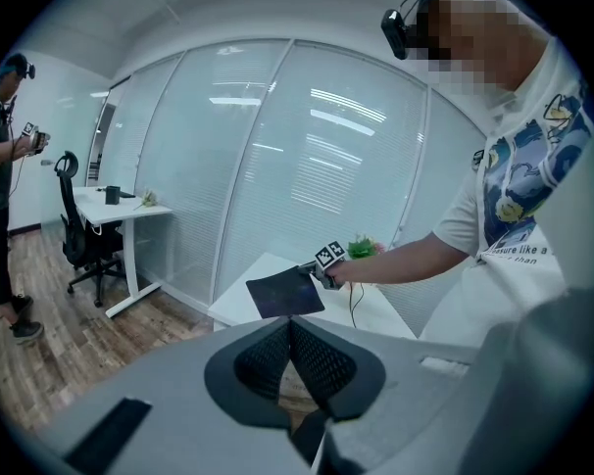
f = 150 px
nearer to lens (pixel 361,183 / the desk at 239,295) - The desk at 239,295
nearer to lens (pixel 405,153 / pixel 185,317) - Pixel 405,153
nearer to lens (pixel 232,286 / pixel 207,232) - Pixel 232,286
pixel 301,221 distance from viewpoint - 94.5 cm
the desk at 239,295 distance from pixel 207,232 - 72.9 cm
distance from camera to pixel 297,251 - 98.1 cm
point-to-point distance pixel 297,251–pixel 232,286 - 53.7 cm
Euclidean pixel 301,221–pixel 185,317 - 129.2 cm
